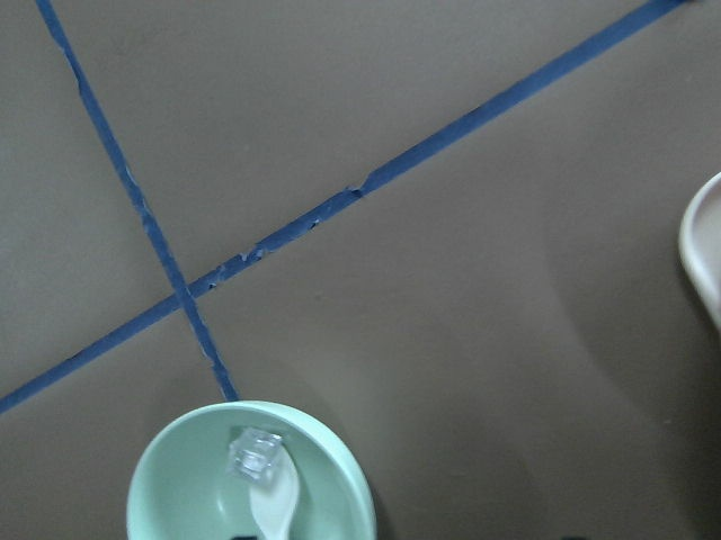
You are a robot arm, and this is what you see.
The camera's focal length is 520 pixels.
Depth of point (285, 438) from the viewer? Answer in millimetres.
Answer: It's 282 millimetres away.
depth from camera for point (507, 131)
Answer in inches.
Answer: The depth is 10.6 inches.
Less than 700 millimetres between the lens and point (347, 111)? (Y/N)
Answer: Y.
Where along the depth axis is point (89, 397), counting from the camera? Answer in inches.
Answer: Maybe 13.6 inches.
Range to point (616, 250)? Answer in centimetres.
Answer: 25.6 centimetres.
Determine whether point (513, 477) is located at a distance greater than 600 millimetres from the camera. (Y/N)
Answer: N.
